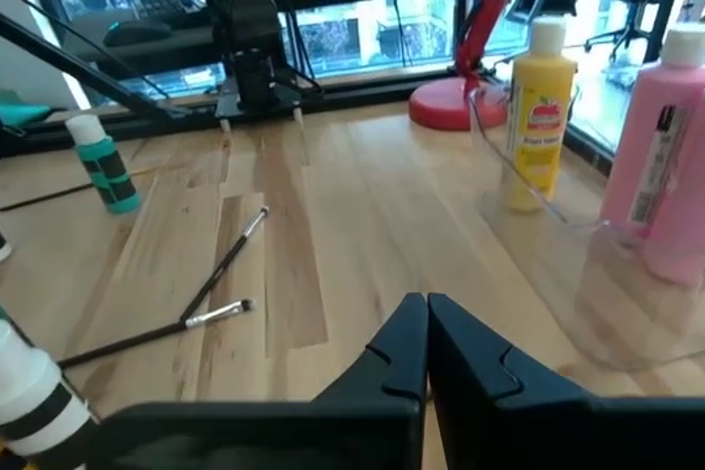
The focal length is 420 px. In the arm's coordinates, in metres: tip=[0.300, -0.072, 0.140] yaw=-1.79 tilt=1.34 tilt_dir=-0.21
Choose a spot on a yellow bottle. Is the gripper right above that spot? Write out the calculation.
Yellow bottle: at (539, 110)
Going straight down, the gripper lands: below the image
Offset right in the image ≈ 0.110 m
Offset up in the image ≈ 0.264 m
Image right, in the arm's axes = (cos(yaw), sin(yaw)) = (cos(-1.79), sin(-1.79)) = (-0.217, -0.976)
Image up, in the arm's axes = (-sin(yaw), cos(yaw)) = (0.976, -0.217)
Move = offset right · image right + offset up · image up = 0.110 · (-0.217, -0.976) + 0.264 · (0.976, -0.217) = (0.234, -0.165) m
Goal = tip + move = (0.300, -0.072) + (0.234, -0.165) = (0.534, -0.237) m
Distance to move = √(0.234² + (-0.165)²) = 0.286 m
Lined up (within 0.02 m)? 0.286 ≥ 0.02, so no
